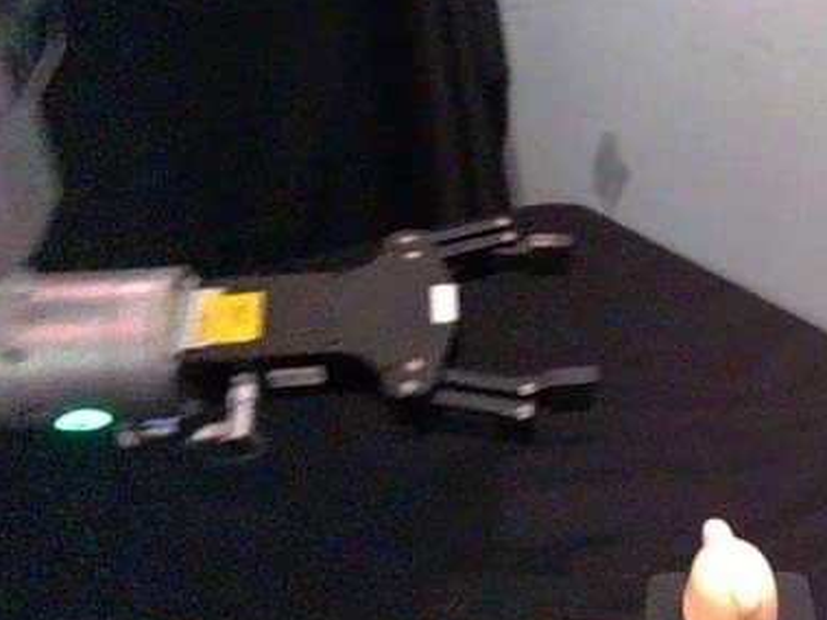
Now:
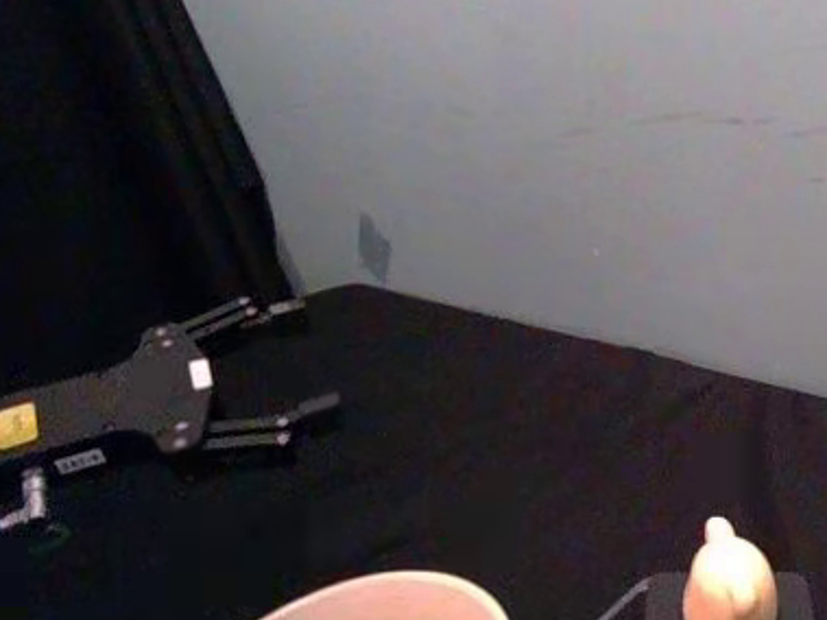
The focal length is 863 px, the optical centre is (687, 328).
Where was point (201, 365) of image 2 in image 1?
[445, 292]
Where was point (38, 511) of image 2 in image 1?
[243, 430]
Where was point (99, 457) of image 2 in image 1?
[315, 377]
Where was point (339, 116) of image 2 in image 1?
[611, 23]
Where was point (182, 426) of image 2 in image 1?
[414, 366]
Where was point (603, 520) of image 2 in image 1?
out of view
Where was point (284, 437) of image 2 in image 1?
[525, 410]
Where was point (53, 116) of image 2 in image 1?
out of view
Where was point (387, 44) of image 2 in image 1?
out of view
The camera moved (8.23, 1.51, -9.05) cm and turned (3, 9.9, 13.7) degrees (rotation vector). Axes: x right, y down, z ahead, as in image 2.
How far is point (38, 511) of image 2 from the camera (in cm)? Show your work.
In image 1: (243, 430)
Lens distortion: too large to triangulate
Estimated depth ≈ 35.5 cm
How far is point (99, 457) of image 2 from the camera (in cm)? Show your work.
In image 1: (315, 377)
Lens distortion: small
With the camera's turn undone = (315, 377) rotated by (-3, -9.9, -13.7) degrees = (151, 544)
Shift in y = 544 - 457 = 87 px
Pixels from centre = 544 - 328 = 216 px
Depth = (focal length * move down - pixels from centre * move ahead) / shift = (863 * 1.51 - 216 * (-9.05)) / 87 = (1303.13 - (-1954.8)) / 87 = 3257.93 / 87 = 37.4 cm
